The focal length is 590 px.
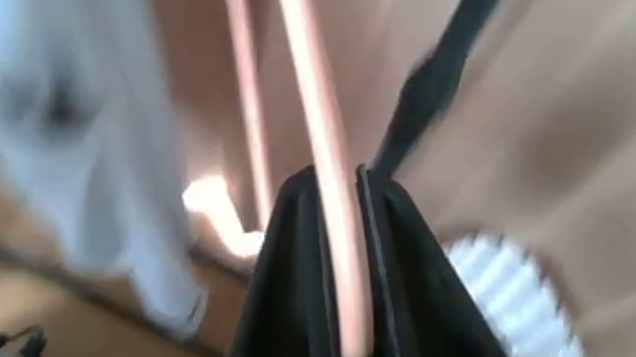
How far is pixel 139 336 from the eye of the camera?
110.3 centimetres

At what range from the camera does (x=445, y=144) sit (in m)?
0.80

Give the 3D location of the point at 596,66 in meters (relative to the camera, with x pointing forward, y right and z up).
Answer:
(0.608, 0.277, 0.110)

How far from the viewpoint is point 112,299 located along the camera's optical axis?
44.27 inches

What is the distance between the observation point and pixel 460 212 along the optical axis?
0.92 m

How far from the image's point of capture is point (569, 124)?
69.1 centimetres

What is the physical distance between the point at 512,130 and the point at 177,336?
28.41 inches

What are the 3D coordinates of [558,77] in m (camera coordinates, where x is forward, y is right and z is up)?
(0.634, 0.250, 0.104)

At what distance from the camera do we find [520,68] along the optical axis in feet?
2.10

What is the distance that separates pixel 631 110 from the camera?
0.64 m

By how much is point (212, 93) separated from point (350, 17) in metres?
0.32

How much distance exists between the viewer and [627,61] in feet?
1.94

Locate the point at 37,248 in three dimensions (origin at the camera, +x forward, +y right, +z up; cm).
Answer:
(114.6, -55.1, -13.9)

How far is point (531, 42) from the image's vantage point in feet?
2.00
